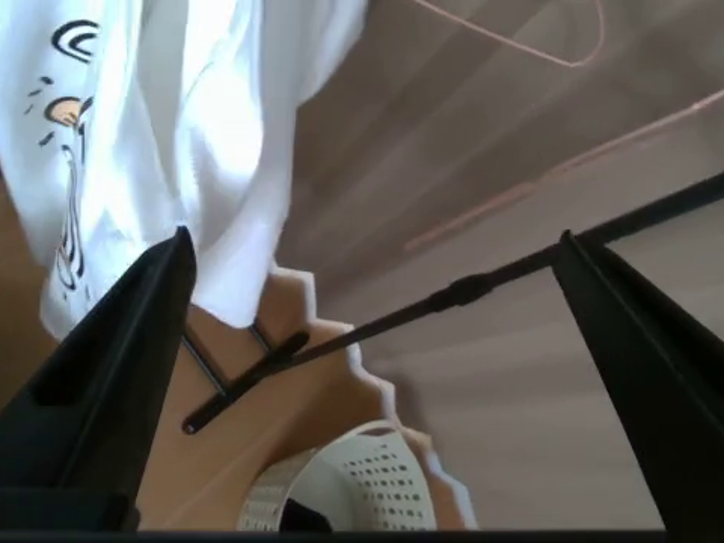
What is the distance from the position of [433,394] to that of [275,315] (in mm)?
489

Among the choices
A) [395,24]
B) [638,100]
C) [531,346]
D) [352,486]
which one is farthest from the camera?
[352,486]

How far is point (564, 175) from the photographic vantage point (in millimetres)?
752

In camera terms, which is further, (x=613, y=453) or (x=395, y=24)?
(x=613, y=453)

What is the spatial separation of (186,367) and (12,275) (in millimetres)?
438

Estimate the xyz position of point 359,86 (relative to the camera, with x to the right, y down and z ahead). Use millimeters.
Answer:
(-4, -351, 926)

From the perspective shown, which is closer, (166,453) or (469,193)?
(469,193)

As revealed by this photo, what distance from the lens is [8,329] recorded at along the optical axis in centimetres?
102.1

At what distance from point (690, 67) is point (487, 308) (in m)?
0.578

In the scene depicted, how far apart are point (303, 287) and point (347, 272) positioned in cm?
19.8

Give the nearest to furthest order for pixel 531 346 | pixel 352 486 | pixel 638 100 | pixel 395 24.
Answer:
pixel 638 100 < pixel 395 24 < pixel 531 346 < pixel 352 486

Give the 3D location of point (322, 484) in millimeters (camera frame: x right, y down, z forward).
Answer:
(-103, 553, 1255)

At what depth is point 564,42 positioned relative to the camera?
0.653 meters

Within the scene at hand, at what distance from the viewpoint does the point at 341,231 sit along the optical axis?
47.69 inches

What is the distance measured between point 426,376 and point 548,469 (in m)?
0.371

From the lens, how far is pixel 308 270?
140.7 centimetres

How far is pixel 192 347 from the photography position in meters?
1.208

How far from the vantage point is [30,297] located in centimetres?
105.9

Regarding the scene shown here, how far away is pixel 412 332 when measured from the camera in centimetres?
126.8

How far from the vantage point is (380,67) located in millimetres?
871

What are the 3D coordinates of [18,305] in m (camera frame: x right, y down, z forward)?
(-0.762, 0.076, 1.044)

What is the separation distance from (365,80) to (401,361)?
0.768 m

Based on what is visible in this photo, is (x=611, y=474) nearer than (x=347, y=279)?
Yes
